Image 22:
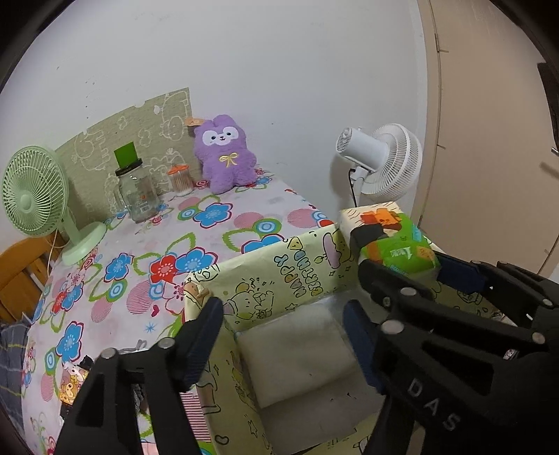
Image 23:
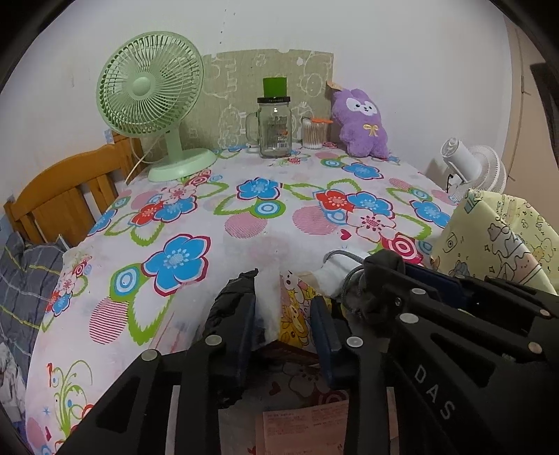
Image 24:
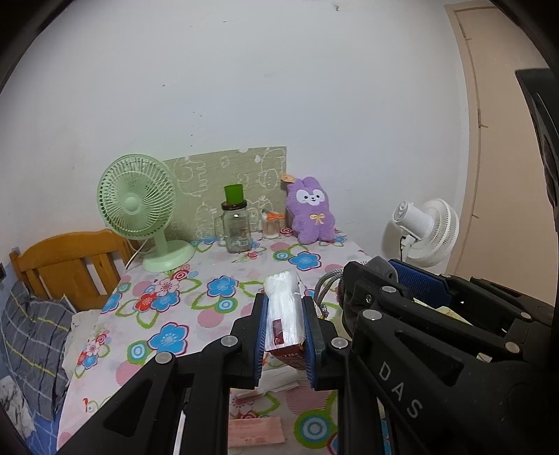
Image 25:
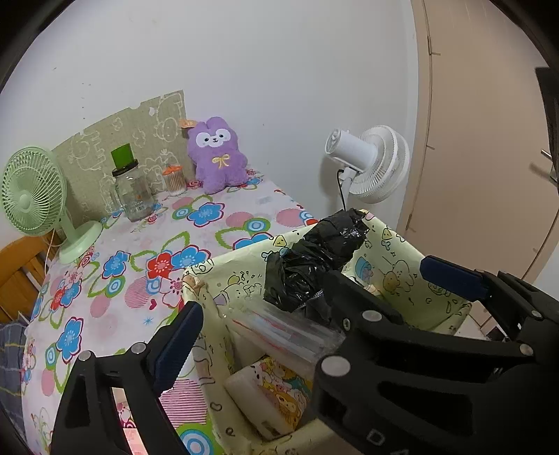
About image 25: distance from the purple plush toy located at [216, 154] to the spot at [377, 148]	0.502 m
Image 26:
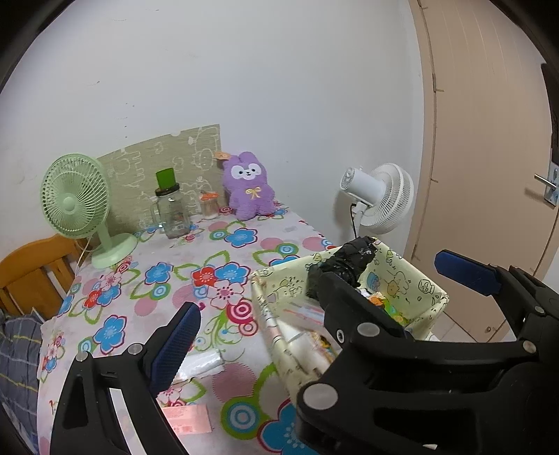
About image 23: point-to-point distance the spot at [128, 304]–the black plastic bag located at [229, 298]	0.123 m
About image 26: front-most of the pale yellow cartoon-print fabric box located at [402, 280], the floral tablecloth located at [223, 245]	the pale yellow cartoon-print fabric box
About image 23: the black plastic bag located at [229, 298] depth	0.151 m
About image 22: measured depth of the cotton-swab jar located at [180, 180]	0.493 m
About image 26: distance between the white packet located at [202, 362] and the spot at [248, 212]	0.443 m
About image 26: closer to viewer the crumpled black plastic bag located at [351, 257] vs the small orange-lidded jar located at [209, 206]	the crumpled black plastic bag
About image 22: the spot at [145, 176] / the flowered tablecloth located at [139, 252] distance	0.188 m
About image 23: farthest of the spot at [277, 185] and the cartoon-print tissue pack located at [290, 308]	the spot at [277, 185]
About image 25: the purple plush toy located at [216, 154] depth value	0.481 m
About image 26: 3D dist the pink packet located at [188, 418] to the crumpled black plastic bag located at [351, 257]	0.284 m
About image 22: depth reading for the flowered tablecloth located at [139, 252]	0.349 m
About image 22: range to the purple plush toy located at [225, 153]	0.466 m
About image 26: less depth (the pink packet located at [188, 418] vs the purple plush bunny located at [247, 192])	the pink packet
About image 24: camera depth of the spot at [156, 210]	0.440 m
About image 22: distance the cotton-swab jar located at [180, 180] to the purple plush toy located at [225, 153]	0.140 m
